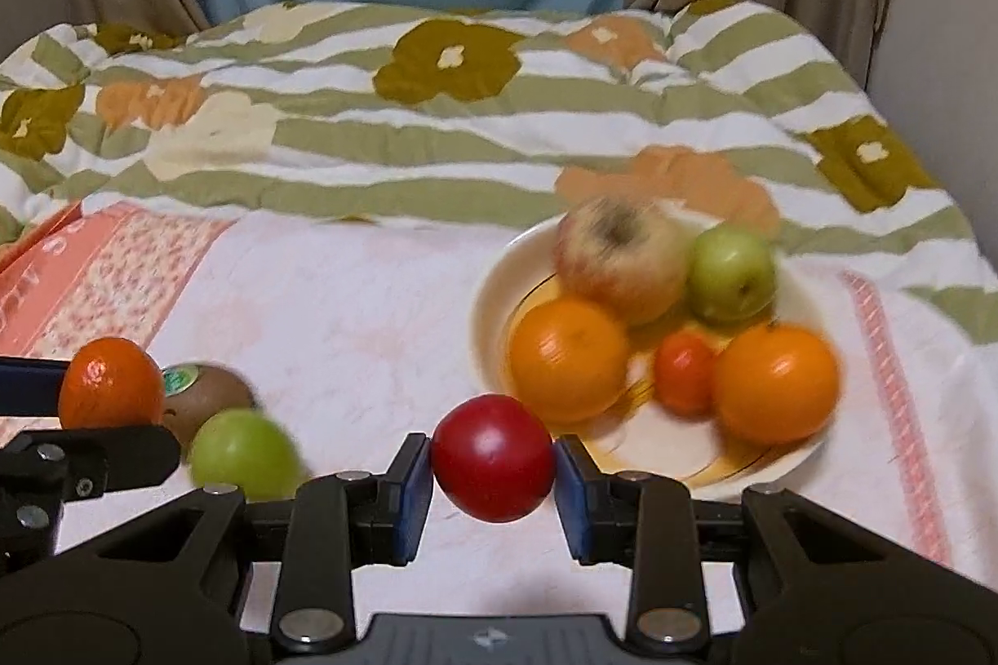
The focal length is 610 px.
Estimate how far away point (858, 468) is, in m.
0.265
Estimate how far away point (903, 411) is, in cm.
28.6
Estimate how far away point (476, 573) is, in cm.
24.6
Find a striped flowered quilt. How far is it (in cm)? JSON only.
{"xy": [445, 113], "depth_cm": 88.2}
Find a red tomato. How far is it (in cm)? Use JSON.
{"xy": [492, 468], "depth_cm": 12.9}
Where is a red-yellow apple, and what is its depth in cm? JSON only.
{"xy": [620, 259], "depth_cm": 29.6}
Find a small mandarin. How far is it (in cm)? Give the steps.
Position in the image: (684, 371)
Edges: (678, 417), (688, 330)
Size in the image = √((688 − 678)² + (417 − 330)²) = 88 px
True size ≈ 4.3 cm
Depth = focal length × true size ÷ size in the image = 610 × 4.3 ÷ 88 = 29.8 cm
